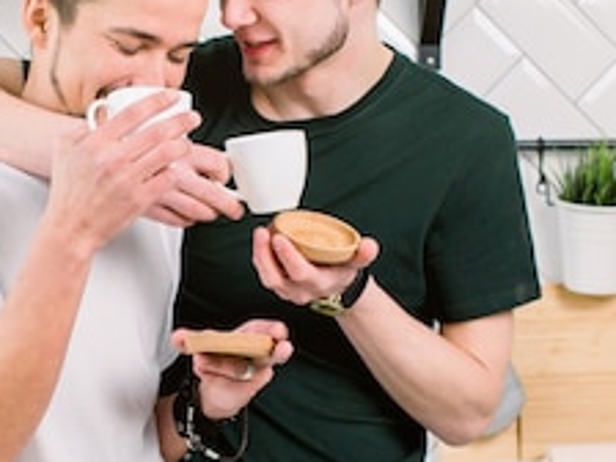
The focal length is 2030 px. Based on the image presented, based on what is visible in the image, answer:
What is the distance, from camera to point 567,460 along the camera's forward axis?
3.00m

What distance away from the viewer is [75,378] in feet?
5.35

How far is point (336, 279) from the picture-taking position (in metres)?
1.75

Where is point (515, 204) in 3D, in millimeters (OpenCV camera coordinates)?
(206, -26, 2044)

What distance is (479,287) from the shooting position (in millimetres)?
2008

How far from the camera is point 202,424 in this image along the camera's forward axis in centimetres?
173

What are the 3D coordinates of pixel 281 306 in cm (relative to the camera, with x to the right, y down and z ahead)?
(-3, 7, 200)

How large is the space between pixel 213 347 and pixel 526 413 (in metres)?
1.49

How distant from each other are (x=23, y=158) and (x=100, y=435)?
0.77 ft

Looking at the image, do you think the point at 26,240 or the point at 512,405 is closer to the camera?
the point at 26,240

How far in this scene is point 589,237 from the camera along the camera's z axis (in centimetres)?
303

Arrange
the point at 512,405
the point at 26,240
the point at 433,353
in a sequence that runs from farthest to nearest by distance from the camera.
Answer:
1. the point at 512,405
2. the point at 433,353
3. the point at 26,240

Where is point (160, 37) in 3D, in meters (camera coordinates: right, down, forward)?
(-0.12, -0.15, 1.60)

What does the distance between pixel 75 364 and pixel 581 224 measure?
1.52 metres

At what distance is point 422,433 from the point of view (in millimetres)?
2060

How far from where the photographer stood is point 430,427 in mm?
1986

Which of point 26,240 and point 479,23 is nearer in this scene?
point 26,240

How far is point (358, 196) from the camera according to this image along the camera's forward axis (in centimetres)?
200

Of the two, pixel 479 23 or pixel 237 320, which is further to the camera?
pixel 479 23

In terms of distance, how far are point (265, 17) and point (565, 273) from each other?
1297 millimetres

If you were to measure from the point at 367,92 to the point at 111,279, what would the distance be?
447 mm

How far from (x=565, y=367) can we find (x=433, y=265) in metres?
1.13

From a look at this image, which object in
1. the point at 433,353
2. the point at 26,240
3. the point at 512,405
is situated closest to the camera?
the point at 26,240
